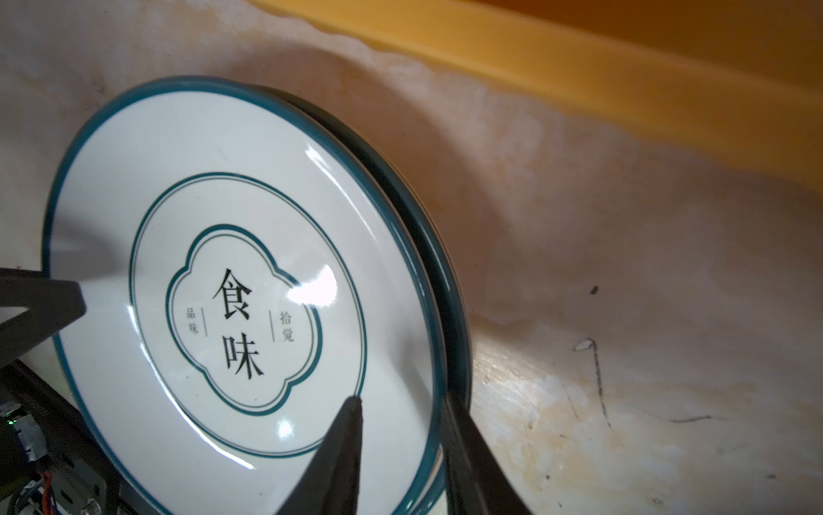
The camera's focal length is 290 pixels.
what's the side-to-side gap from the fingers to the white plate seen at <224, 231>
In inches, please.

2.9 to the left

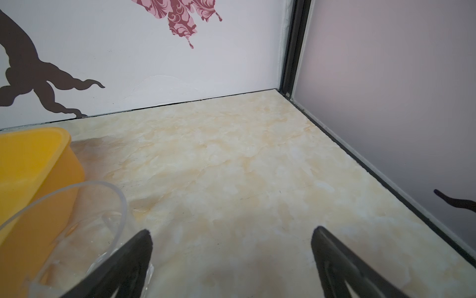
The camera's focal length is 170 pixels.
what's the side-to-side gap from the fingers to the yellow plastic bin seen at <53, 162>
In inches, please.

7.2 to the left

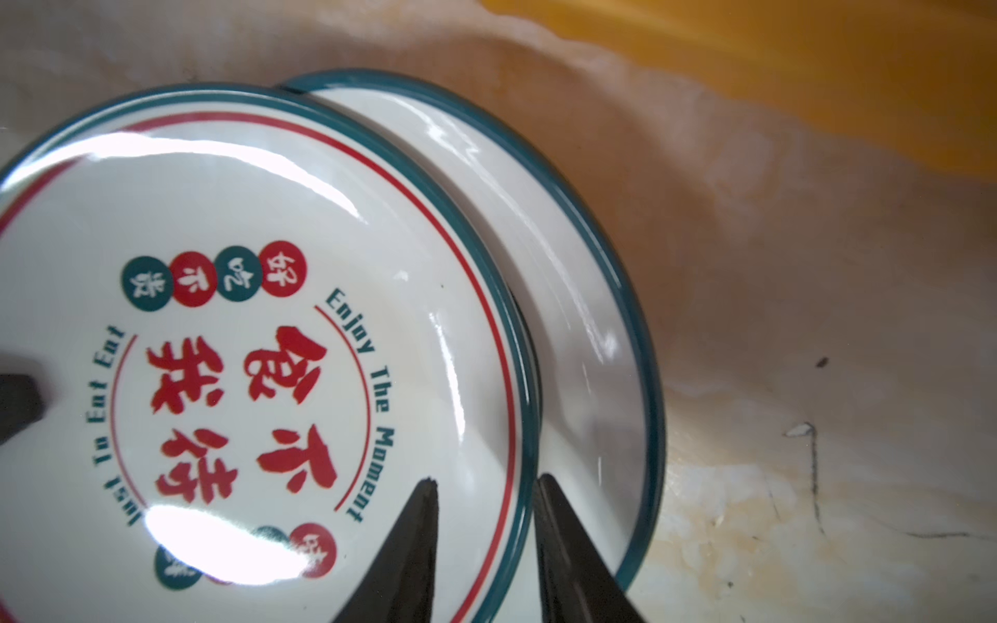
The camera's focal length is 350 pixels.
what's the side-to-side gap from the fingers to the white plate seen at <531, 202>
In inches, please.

0.5 to the right

